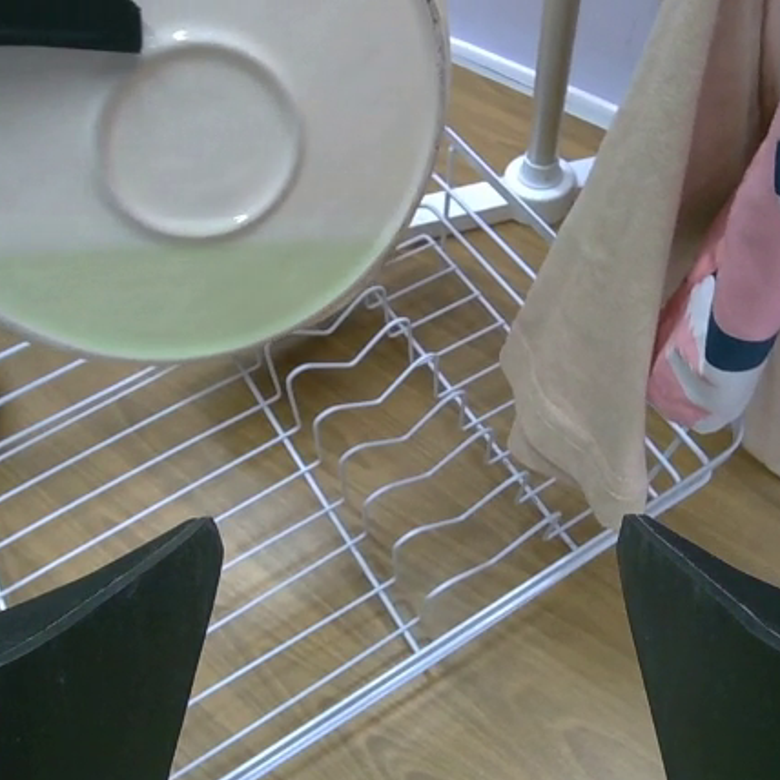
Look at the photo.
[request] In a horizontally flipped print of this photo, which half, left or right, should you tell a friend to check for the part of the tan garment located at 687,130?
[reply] left
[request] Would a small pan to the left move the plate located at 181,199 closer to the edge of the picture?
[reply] no
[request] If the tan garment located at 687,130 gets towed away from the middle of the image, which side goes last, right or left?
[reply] left
